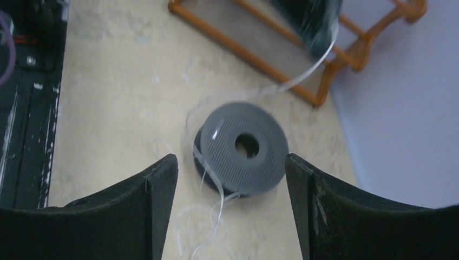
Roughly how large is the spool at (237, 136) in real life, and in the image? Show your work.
Actual span: about 19.5 cm
Edge pixels: (219, 107), (270, 189)
Span in pixels = sqrt((270 - 219)^2 + (189 - 107)^2) = 97 px
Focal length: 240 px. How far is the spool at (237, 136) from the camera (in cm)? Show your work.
Depth = focal length * actual span / span in pixels = 240 * 19.5 / 97 = 48.2 cm
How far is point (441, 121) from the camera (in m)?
0.50
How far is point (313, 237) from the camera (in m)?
0.10
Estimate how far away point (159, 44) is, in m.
0.57
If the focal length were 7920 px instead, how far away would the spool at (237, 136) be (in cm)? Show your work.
Depth = focal length * actual span / span in pixels = 7920 * 19.5 / 97 = 1592.2 cm
